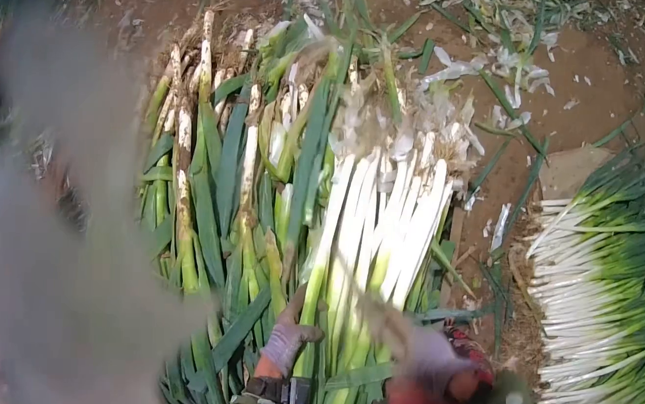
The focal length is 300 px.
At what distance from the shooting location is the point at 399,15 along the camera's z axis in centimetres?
106.6

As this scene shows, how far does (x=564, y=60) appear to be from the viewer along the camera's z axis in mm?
962

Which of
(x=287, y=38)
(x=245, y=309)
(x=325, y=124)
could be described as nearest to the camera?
(x=245, y=309)

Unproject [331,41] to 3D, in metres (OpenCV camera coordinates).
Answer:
(0.009, -0.400, 0.677)

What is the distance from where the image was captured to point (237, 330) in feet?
1.622

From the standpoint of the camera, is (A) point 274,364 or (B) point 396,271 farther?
(B) point 396,271

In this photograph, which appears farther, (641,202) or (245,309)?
(641,202)

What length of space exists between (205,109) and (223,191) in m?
0.168

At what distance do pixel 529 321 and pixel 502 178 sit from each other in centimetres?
56.1

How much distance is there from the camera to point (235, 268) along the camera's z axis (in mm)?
525

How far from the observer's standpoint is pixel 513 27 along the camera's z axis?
993 mm

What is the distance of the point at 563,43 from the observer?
3.131ft

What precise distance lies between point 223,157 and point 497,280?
40.66 inches

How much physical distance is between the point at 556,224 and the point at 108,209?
1.409 metres

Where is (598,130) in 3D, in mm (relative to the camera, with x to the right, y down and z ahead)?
(1243, -387, 927)

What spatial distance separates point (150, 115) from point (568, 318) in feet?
4.613

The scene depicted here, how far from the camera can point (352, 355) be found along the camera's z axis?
0.473 m

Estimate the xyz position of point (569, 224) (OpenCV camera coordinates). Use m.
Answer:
(0.965, 0.063, 0.891)

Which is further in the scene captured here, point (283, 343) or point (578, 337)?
point (578, 337)

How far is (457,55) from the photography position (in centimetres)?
105.5

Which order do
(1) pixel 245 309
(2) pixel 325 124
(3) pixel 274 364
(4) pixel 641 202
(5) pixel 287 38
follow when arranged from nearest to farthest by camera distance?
(3) pixel 274 364 → (1) pixel 245 309 → (2) pixel 325 124 → (5) pixel 287 38 → (4) pixel 641 202

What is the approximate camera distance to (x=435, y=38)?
1055 mm

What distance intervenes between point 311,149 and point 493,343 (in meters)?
1.047
